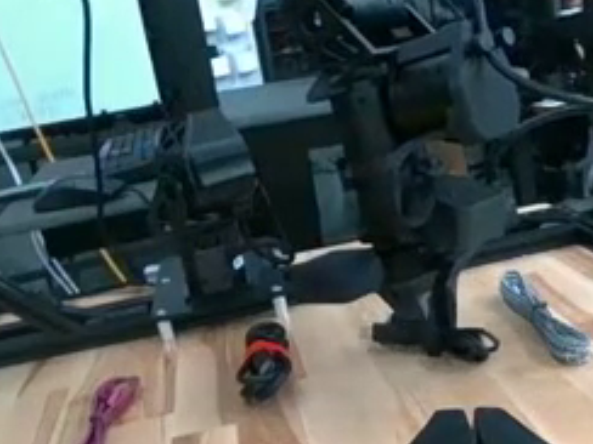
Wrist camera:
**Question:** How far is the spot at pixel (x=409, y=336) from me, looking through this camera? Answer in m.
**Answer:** Depth: 0.595 meters.

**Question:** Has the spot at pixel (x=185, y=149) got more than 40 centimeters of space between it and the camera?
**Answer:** Yep

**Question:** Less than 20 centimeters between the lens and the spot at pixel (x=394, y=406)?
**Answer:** Nope

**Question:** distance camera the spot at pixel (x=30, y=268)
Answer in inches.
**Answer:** About 43.1 inches.

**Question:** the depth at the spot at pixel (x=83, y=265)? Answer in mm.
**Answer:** Close to 1095 millimeters.

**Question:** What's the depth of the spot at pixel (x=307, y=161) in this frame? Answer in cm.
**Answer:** It's roughly 113.0 centimeters from the lens.

